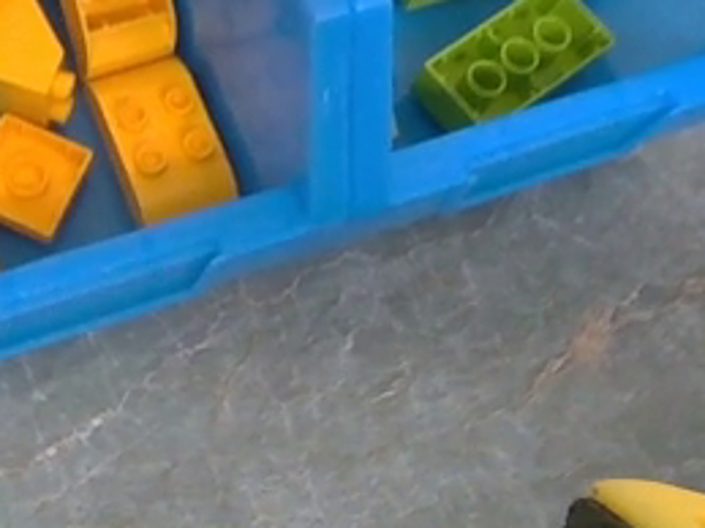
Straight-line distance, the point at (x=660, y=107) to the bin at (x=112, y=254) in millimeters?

Roughly 175 mm.

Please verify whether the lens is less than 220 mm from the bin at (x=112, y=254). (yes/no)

No.

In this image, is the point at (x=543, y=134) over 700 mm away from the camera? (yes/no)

No.

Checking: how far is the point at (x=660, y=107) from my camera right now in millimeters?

Roughly 346 mm.

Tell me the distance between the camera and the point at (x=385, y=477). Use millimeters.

Roughly 344 mm.

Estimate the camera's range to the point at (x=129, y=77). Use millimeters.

Roughly 339 mm.

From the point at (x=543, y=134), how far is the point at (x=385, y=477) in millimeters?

Roughly 114 mm.

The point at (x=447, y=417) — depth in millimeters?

Roughly 355 mm.

